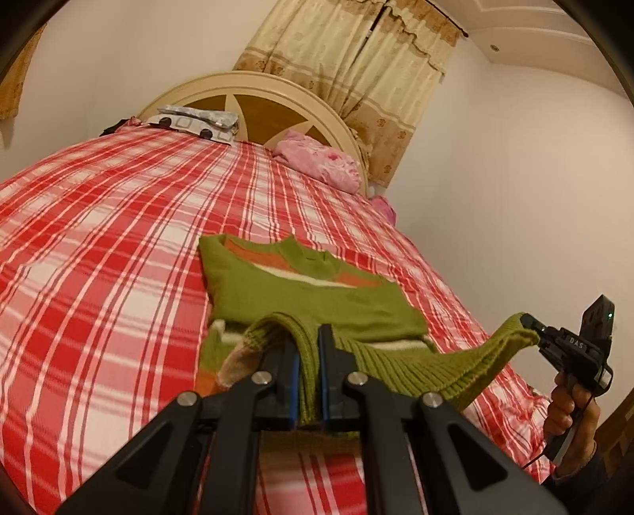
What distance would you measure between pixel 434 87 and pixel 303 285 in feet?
7.113

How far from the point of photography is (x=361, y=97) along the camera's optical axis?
4.768 feet

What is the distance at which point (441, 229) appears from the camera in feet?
6.191

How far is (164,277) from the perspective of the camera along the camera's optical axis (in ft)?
0.917

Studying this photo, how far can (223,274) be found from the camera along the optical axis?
298 mm

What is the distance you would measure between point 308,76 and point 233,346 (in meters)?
1.821

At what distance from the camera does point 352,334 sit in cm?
32.4

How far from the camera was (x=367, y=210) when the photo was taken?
1206 mm

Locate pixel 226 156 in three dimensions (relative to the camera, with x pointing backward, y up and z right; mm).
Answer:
(-939, 501, -368)

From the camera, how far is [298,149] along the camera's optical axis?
1318 millimetres

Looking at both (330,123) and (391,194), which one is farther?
(391,194)

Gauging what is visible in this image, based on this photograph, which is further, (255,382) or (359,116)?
(359,116)

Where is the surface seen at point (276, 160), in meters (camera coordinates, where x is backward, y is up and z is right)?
(-1.270, 0.626, -0.188)

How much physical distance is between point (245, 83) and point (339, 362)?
70.81 inches

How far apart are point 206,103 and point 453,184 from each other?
2.101 m

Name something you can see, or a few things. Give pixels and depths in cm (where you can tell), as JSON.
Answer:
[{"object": "small green sweater", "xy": [317, 300], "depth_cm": 35.9}, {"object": "wall", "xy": [455, 285]}, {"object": "red plaid bedspread", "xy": [99, 237]}, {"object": "pink pillow", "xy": [321, 162], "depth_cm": 131.9}, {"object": "cream headboard", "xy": [277, 91], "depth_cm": 132.1}]

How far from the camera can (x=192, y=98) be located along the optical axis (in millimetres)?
1210
